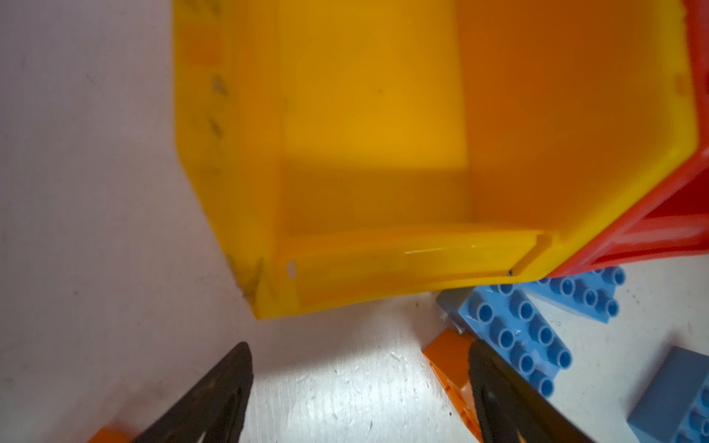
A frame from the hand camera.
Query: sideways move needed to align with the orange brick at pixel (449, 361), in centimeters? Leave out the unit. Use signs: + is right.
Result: +4.4
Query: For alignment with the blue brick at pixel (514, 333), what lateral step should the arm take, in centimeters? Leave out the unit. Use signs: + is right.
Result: +7.7
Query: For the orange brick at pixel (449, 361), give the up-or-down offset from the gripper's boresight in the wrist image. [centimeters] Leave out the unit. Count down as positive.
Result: +2.1
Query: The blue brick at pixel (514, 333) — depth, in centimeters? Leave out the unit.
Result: 12.0
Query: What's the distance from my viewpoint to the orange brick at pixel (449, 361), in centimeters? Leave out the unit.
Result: 11.6
